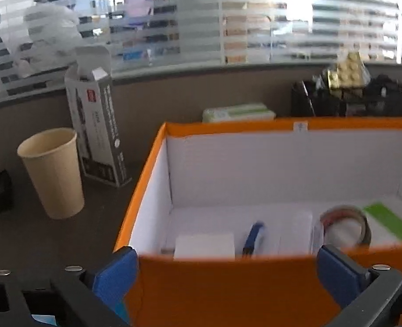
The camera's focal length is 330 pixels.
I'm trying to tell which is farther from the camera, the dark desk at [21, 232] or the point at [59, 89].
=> The point at [59, 89]
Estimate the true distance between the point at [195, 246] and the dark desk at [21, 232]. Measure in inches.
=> 8.9 inches
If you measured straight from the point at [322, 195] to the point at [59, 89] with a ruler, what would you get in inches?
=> 14.6 inches
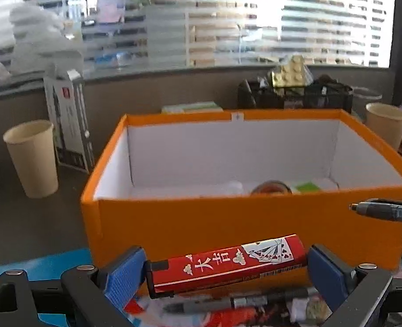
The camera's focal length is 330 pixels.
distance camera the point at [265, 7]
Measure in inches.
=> 20.6 inches
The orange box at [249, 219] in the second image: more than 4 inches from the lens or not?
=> Yes
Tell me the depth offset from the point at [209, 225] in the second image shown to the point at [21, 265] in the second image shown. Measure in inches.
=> 2.8 inches
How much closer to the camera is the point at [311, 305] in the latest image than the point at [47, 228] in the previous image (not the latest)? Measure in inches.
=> 4.6 inches
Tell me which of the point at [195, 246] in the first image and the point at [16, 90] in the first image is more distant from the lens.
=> The point at [16, 90] in the first image
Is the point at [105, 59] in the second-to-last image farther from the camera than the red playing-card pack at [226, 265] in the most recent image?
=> Yes
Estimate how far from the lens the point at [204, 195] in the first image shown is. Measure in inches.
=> 14.5 inches
